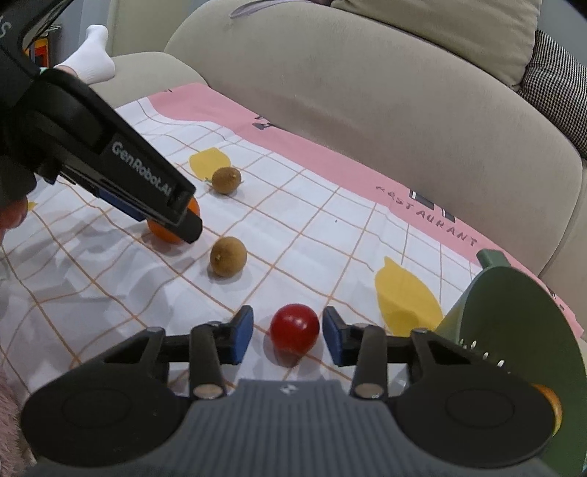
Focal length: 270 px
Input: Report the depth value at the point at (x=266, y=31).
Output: It's about 41.4 cm away.
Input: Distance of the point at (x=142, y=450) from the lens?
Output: Around 3.5 cm.
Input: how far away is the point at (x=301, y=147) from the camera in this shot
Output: That's 37.6 cm.
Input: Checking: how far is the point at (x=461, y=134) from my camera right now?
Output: I'd estimate 34.9 cm.
